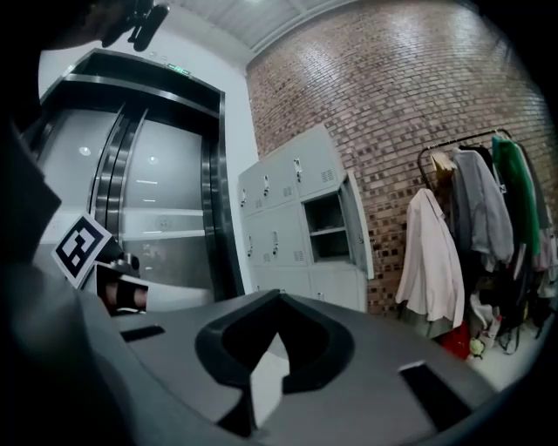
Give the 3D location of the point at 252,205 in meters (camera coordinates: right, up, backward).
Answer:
(-0.230, 0.134, -1.117)

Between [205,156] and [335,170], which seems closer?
[335,170]

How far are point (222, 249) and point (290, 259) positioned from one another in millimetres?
618

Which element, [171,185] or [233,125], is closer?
[171,185]

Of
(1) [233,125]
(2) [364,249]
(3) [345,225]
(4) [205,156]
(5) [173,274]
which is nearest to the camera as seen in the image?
(2) [364,249]

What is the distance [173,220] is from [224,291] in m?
0.784

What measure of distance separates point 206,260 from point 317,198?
105.8 centimetres

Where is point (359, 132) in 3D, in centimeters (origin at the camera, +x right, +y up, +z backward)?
(71.5, 78.0, -93.1)

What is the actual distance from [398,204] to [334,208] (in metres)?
0.506

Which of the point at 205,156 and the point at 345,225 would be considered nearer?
the point at 345,225

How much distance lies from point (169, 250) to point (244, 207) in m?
0.735

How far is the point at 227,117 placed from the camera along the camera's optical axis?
1.380 meters

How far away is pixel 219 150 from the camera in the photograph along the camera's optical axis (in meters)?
1.168

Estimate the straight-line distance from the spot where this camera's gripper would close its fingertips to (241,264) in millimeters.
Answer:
1104

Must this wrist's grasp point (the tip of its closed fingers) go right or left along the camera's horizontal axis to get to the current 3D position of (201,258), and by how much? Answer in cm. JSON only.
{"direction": "left", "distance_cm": 67.5}

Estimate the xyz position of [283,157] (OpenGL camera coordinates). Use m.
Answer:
(0.035, 0.469, -0.915)

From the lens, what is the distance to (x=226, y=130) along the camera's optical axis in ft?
4.313

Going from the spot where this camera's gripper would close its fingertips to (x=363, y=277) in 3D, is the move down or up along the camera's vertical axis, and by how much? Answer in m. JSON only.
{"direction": "down", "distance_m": 0.254}

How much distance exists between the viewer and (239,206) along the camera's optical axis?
1227 mm

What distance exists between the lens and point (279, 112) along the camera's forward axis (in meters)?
1.468

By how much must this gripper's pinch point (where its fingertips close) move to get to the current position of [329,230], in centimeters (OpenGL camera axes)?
(30.0, -0.5, -63.3)

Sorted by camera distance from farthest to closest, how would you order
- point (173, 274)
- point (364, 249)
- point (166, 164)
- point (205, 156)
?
point (205, 156), point (166, 164), point (173, 274), point (364, 249)

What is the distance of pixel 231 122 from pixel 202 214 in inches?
49.48

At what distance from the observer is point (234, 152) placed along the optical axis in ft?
4.356

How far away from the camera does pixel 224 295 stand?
3.602 feet

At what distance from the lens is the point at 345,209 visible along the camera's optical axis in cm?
64.3

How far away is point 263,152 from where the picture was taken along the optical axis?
1.620 metres
